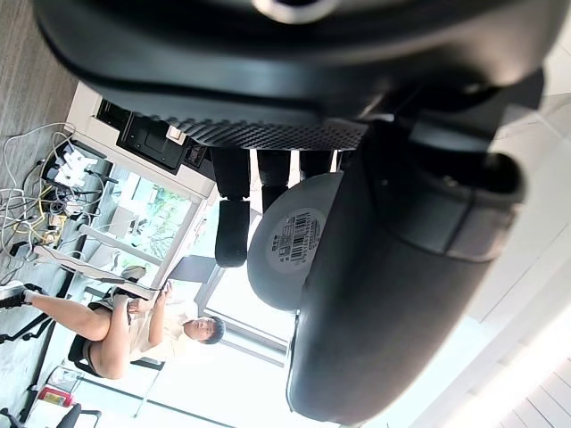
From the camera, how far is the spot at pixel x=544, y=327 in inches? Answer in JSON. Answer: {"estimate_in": 59.2}
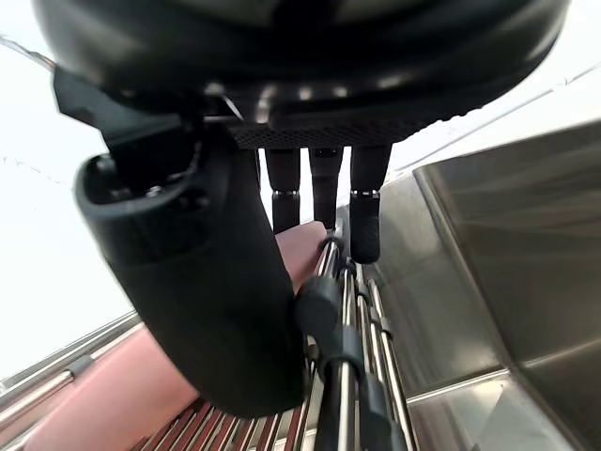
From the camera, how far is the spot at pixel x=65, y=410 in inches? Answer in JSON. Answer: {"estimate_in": 3.4}
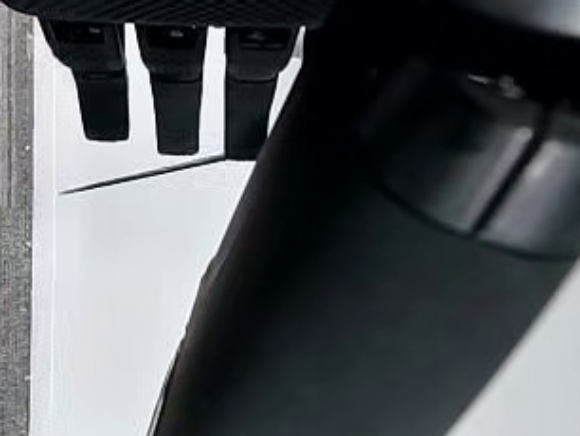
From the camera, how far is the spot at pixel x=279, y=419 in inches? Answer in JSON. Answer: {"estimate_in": 2.5}
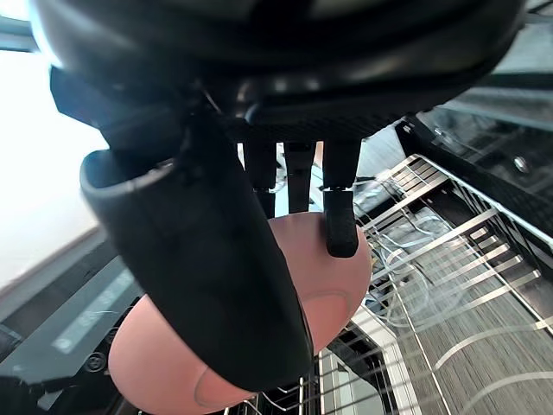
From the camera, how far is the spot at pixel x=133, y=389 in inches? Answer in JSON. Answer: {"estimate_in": 4.1}
